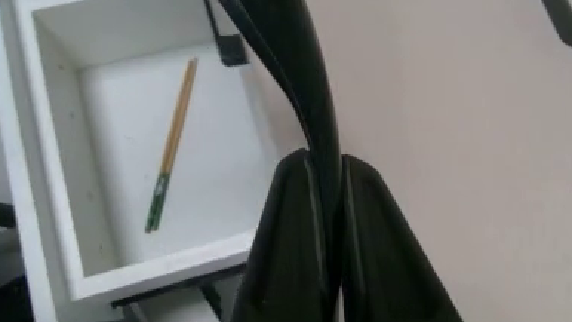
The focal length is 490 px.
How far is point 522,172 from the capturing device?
22.6cm

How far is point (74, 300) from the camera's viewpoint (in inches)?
17.88

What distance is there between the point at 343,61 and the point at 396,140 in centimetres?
4.4

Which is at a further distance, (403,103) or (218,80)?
(218,80)

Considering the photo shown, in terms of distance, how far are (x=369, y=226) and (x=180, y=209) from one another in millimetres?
546

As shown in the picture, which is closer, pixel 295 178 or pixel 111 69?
pixel 295 178

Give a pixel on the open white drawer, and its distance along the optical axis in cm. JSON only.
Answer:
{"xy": [55, 153], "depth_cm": 48.8}

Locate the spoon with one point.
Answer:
[260,8]

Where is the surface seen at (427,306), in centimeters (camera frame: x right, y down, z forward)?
(2.3, 2.4, 7.9)

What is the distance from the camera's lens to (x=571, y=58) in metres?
0.247

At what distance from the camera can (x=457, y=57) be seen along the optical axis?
0.776 feet

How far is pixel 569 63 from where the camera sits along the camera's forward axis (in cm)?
24.6

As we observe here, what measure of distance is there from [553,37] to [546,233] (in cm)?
10.2

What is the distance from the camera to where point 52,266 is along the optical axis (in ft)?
1.432

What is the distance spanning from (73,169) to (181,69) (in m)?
0.215

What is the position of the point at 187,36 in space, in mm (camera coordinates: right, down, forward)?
(-130, -165, 648)

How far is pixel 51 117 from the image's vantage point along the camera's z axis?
499mm

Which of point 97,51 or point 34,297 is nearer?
point 34,297

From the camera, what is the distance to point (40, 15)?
535mm
